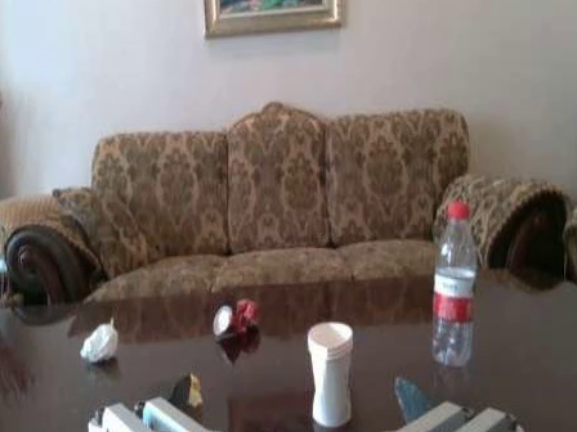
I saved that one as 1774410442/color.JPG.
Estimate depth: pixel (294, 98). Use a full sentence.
The distance between the camera and pixel (294, 98) comes out to 2.51 meters.
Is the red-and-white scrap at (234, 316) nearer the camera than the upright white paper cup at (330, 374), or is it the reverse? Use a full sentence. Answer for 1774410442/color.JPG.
The red-and-white scrap at (234, 316) and the upright white paper cup at (330, 374) differ in depth, and the closer of them is the upright white paper cup.
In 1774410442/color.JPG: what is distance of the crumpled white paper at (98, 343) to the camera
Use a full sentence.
Seen from the camera, the crumpled white paper at (98, 343) lies at a depth of 0.78 meters.
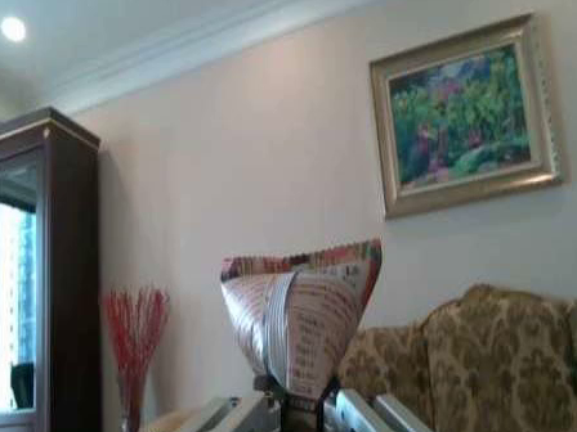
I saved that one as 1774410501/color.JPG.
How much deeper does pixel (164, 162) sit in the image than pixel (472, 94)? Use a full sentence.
Seen from the camera, pixel (164, 162) lies further off than pixel (472, 94) by about 0.47 meters.
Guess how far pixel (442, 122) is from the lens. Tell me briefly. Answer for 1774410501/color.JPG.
Measured from the camera, pixel (442, 122) is 2.15 meters away.
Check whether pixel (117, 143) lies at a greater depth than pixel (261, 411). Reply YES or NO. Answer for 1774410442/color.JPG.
YES.
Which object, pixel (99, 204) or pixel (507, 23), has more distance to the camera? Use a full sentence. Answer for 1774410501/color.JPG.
Of the pair pixel (99, 204) and pixel (507, 23), the one farther out is pixel (99, 204).
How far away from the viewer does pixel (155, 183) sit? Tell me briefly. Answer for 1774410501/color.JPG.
The depth of pixel (155, 183) is 2.60 meters.
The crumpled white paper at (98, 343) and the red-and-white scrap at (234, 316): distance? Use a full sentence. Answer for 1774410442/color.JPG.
The crumpled white paper at (98, 343) and the red-and-white scrap at (234, 316) sit about 0.27 meters from each other.
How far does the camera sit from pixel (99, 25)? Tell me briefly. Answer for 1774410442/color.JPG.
From the lens, pixel (99, 25) is about 2.45 meters away.
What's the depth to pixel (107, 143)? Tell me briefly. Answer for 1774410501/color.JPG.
Pixel (107, 143) has a depth from the camera of 2.76 meters.
